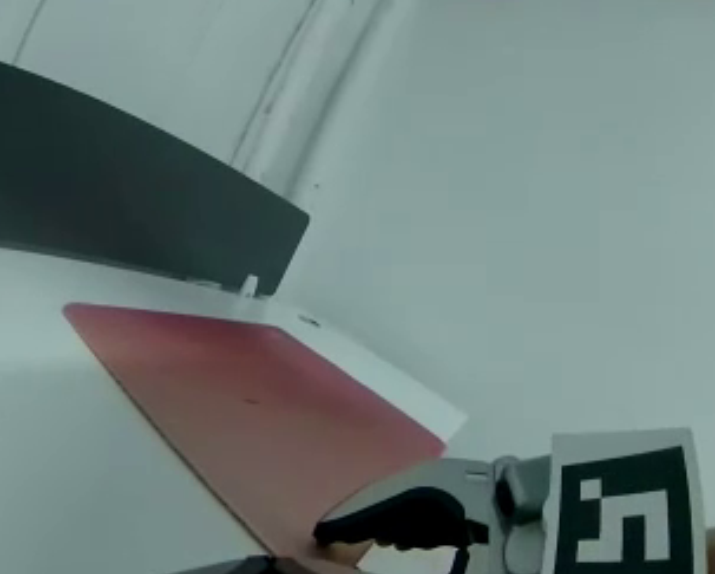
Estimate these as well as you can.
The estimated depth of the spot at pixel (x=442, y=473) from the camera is one hundred eighty-nine millimetres.
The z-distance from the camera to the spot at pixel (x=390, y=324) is one thousand nineteen millimetres.
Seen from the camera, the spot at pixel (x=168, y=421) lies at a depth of two hundred thirty-two millimetres.
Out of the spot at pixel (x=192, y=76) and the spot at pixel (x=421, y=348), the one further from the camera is the spot at pixel (x=421, y=348).
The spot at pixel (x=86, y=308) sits three hundred thirty-nine millimetres from the camera.
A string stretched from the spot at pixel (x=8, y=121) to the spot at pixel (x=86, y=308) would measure two hundred ninety-three millimetres.
